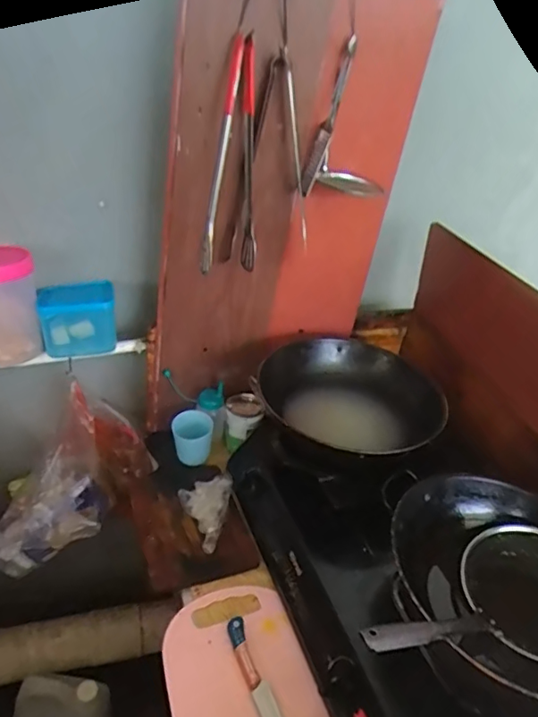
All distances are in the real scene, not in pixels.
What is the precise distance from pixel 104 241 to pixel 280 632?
782mm

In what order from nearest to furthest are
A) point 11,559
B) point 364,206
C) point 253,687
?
point 253,687
point 364,206
point 11,559

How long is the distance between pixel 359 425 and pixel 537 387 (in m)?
0.358

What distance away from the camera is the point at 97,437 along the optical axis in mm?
1127

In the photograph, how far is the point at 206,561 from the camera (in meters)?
0.882

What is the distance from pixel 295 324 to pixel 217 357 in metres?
0.162

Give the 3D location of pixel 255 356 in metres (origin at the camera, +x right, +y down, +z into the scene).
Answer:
(-0.027, -0.004, 1.074)

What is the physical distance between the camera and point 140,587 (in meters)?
1.511

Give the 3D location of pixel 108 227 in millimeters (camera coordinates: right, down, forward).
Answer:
(-309, -252, 1065)

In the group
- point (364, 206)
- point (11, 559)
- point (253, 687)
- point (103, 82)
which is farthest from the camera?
point (11, 559)

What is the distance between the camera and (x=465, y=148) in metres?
1.027

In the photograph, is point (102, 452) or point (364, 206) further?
point (102, 452)

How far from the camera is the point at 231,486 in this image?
37.62 inches

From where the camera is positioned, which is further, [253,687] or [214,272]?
[214,272]

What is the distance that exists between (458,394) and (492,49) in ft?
1.982

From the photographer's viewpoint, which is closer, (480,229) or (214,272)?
(214,272)

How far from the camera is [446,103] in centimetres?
92.5

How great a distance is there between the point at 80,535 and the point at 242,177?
69.4 centimetres

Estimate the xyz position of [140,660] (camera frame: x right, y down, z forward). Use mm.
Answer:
(-288, 678, 1245)

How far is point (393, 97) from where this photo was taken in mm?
854

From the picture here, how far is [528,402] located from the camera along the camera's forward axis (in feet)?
3.358

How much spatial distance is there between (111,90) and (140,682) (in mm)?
1186

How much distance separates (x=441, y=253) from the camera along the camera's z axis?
1062 millimetres
